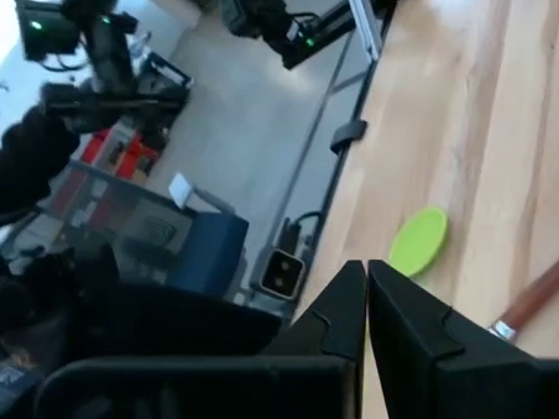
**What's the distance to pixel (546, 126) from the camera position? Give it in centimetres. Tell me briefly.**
The distance from the camera to pixel (546, 126) is 27.6 cm.

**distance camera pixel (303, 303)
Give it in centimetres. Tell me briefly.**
From the lens, pixel (303, 303) is about 41.5 cm away.

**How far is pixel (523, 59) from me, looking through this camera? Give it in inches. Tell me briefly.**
The camera is separated from pixel (523, 59) by 12.7 in.

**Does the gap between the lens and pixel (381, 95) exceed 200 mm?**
yes

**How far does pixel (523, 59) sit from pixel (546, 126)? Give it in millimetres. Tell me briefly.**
Straight-line distance, pixel (546, 126) to pixel (523, 59): 84 mm.

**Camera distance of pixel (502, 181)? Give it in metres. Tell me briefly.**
The distance between the lens and pixel (502, 181) is 0.287 m.

